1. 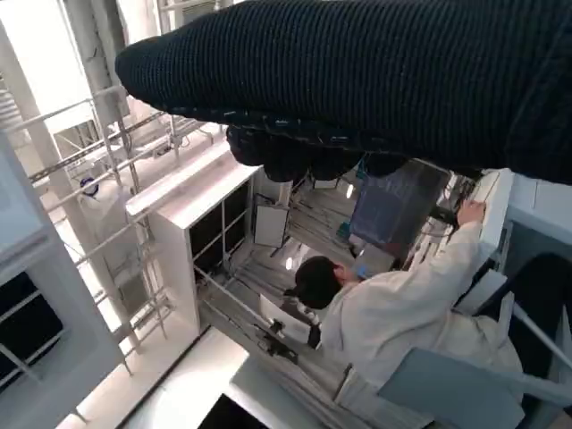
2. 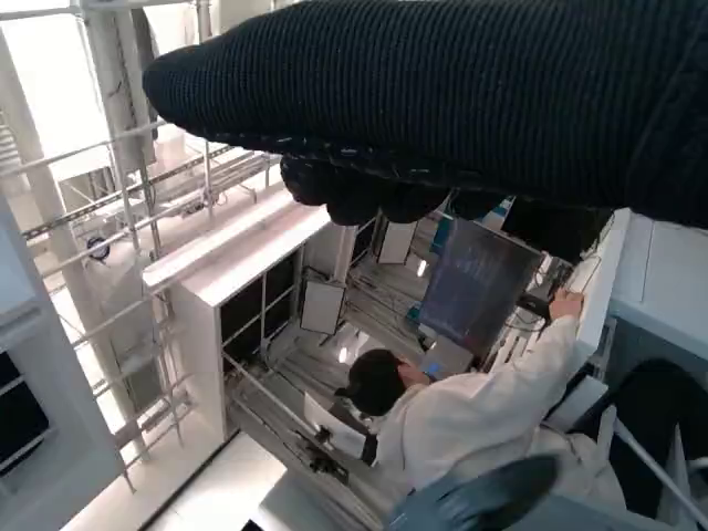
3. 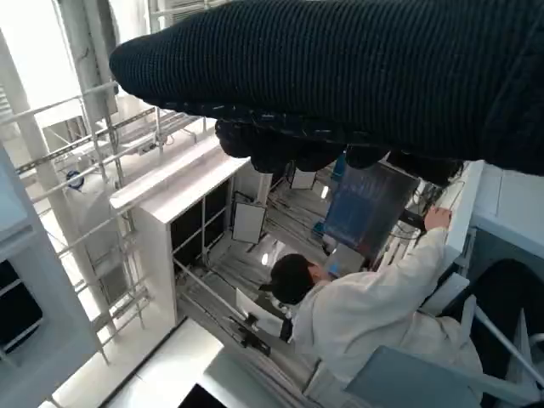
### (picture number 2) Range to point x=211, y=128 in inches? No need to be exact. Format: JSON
{"answer_in": 3}

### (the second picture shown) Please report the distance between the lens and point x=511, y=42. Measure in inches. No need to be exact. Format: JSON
{"answer_in": 2}

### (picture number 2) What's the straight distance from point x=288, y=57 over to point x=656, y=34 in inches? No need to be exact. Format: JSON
{"answer_in": 2}

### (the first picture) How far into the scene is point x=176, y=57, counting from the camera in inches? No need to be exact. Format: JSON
{"answer_in": 3}

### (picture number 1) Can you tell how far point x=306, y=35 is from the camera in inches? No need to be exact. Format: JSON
{"answer_in": 3}

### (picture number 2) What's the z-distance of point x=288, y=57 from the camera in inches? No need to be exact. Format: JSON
{"answer_in": 3}

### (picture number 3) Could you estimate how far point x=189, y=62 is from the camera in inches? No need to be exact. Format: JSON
{"answer_in": 3}

